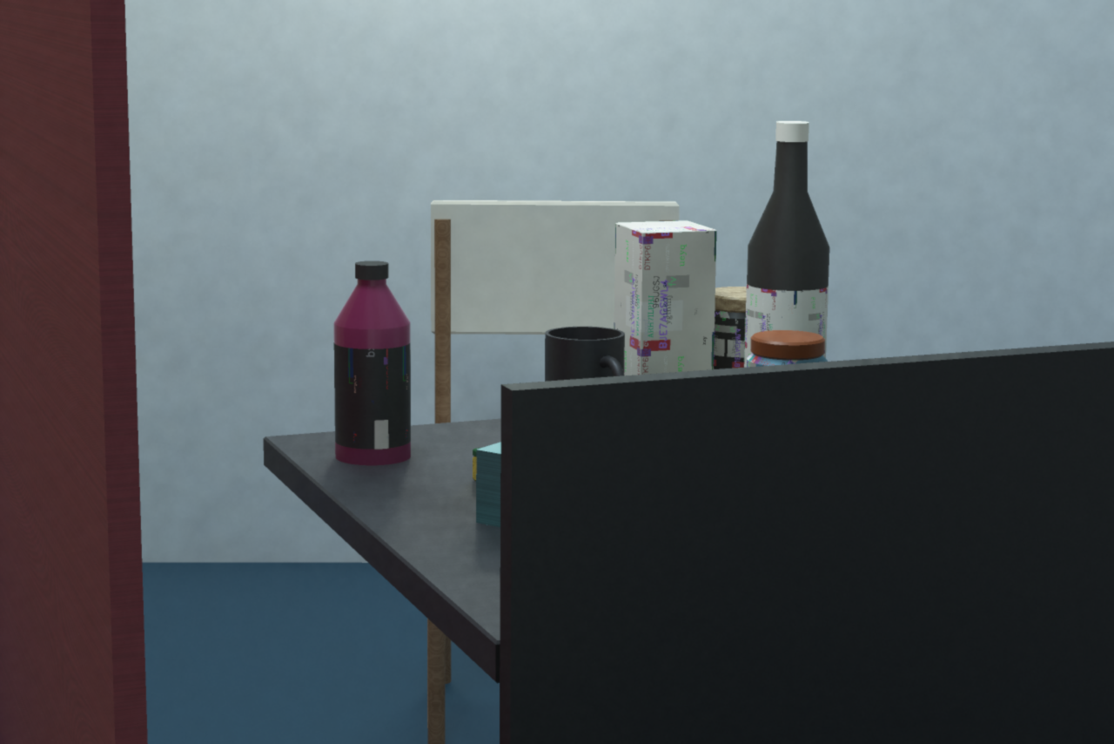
Along the camera's viewing axis, pixel [815, 195] is 13.8 ft out.
The bottle at [372, 373] lies at roughly 6.0 ft from the camera.
Between the box at [665, 295] and pixel [265, 419], the one that comes first in depth is the box at [665, 295].
The real-world distance between the box at [665, 295] and the bottle at [372, 373] is approximately 1.0 ft.
For pixel [621, 214] versus pixel [362, 409], closer to the camera is pixel [362, 409].
